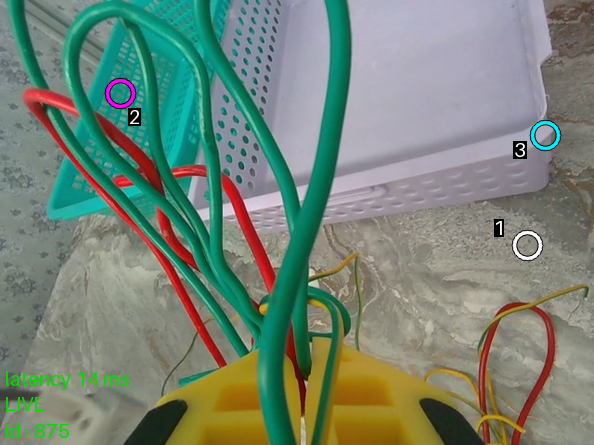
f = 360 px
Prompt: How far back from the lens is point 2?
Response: roughly 20.3 inches

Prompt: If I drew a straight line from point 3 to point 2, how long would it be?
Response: roughly 21.0 inches

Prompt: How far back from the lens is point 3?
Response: roughly 6.0 inches

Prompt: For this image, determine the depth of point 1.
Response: roughly 8.5 inches

